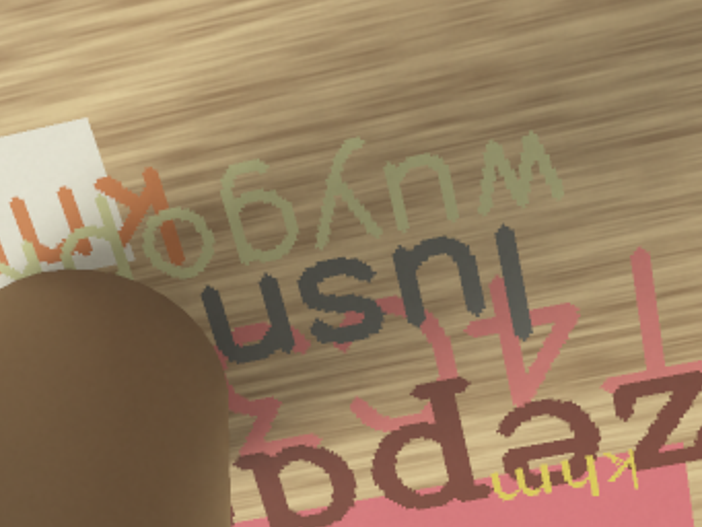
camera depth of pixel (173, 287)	23 cm
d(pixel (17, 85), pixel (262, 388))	7 cm
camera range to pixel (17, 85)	21 cm
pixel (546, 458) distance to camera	24 cm
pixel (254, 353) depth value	23 cm
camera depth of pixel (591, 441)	24 cm
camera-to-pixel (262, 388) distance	23 cm
